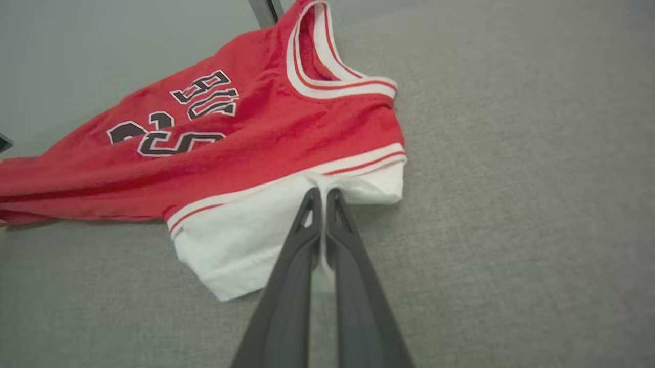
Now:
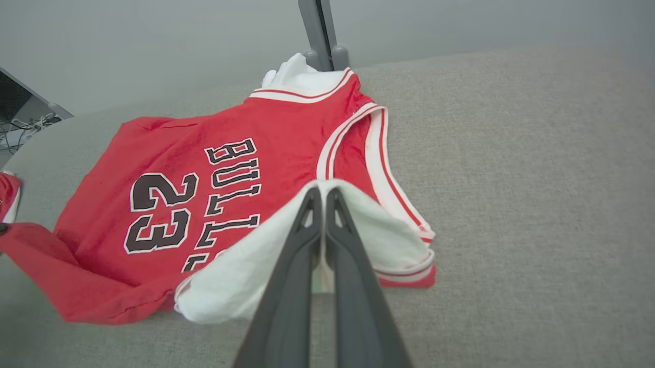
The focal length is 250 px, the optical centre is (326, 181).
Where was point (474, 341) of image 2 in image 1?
[445, 216]
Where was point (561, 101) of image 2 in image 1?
[497, 15]
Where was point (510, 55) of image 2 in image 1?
out of view
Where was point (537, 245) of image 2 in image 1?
[496, 118]
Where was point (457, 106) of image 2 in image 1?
[399, 36]
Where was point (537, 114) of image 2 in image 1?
[475, 26]
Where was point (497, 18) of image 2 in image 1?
out of view
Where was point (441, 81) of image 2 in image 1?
[384, 25]
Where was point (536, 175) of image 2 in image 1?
[482, 67]
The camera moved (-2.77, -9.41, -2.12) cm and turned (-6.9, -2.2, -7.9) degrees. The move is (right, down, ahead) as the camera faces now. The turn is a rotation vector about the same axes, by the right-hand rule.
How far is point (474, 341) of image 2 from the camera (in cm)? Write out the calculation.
In image 1: (445, 216)
Lens distortion: small
Without the rotation = (445, 216) rotated by (6.9, 2.2, 7.9) degrees = (451, 203)
Disparity in y = 203 − 341 = -138 px
Pixels from centre = 203 − 181 = 22 px
Depth = (focal length × move down − pixels from centre × move ahead) / disparity = (250 × (-9.41) − 22 × (-2.12)) / (-138) = (-2352.5 − (-46.64)) / (-138) = -2305.86 / (-138) = 16.7 cm
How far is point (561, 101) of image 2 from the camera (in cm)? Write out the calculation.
In image 1: (497, 15)
Lens distortion: too large to triangulate
Depth ≈ 24.3 cm
